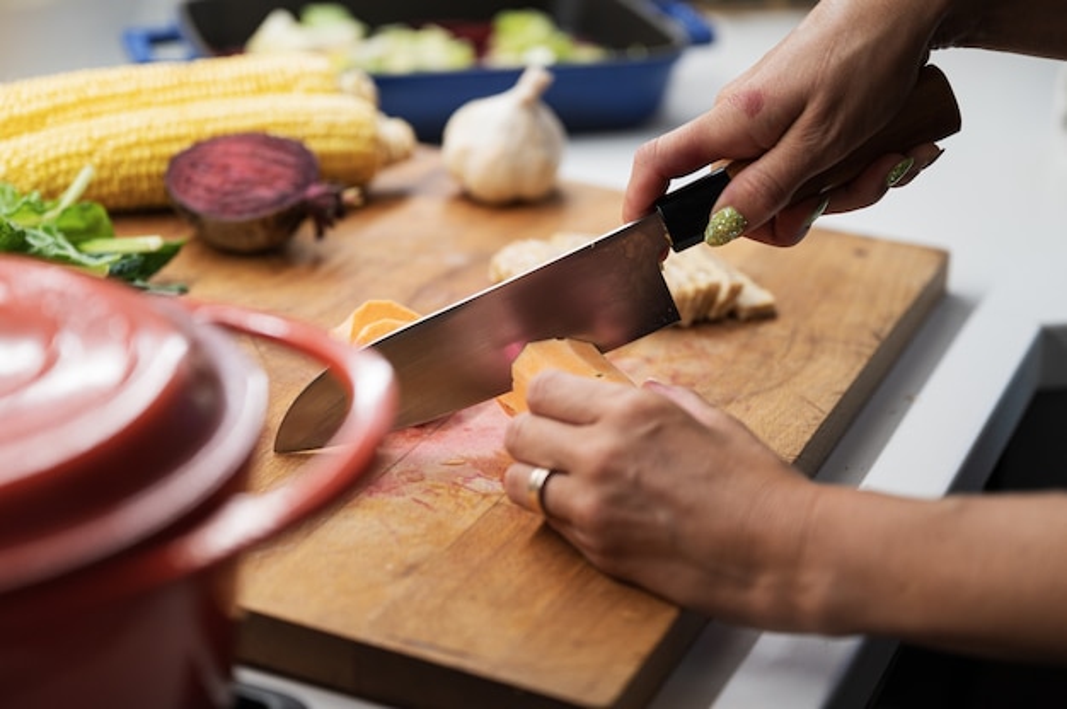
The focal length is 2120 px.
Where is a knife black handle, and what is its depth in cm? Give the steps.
Pixel: (893, 137)
Endpoints: (665, 222), (958, 106)
Span in pixels = sqrt((958 - 665)^2 + (222 - 106)^2) = 315 px
Actual span: about 13.1 cm
Distance from the camera = focal length * actual span / span in pixels = 2120 * 13.1 / 315 = 88.2 cm
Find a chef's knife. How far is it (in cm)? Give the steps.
Pixel: (576, 292)
Endpoints: (275, 445), (955, 103)
Span in pixels = sqrt((955 - 275)^2 + (445 - 103)^2) = 761 px
Actual span: about 30.3 cm
Distance from the camera = focal length * actual span / span in pixels = 2120 * 30.3 / 761 = 84.4 cm
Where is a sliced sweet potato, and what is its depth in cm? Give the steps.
Pixel: (556, 360)
Endpoints: (496, 397), (605, 357)
Span in pixels = sqrt((605 - 496)^2 + (397 - 357)^2) = 116 px
Actual span: about 4.5 cm
Distance from the camera = focal length * actual span / span in pixels = 2120 * 4.5 / 116 = 82.2 cm
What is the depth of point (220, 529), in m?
0.596
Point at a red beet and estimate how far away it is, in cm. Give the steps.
Pixel: (251, 191)
Endpoints: (167, 183), (343, 201)
Span in pixels = sqrt((343 - 167)^2 + (201 - 183)^2) = 177 px
Actual span: about 8.5 cm
Distance from the camera = focal length * actual span / span in pixels = 2120 * 8.5 / 177 = 101.8 cm
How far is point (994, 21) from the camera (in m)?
0.901
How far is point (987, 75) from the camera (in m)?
1.399
